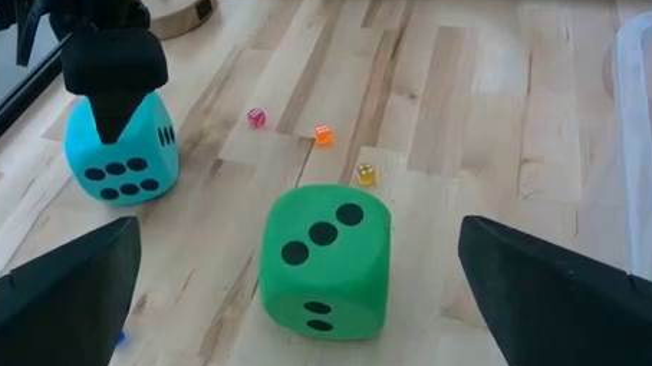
Q1. the bright green die, width
In mm, please.
A1. 75

Q2. Give the depth of the bright green die relative to the camera. In mm, please.
A2. 276

